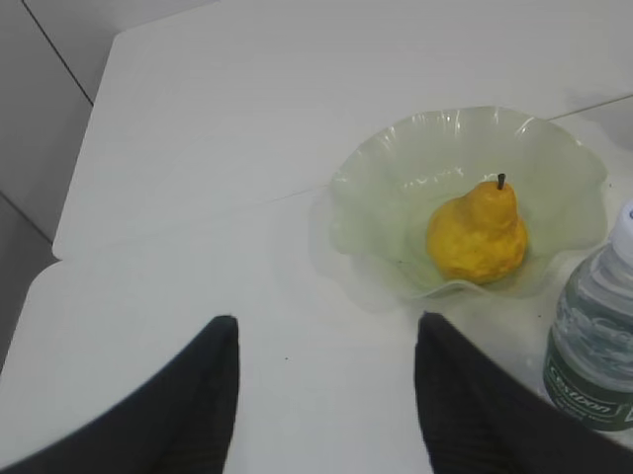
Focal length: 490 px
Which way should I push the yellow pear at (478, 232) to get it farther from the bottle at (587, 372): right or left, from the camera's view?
left
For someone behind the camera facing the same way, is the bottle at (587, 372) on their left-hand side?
no
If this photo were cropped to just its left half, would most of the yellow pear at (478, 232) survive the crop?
no
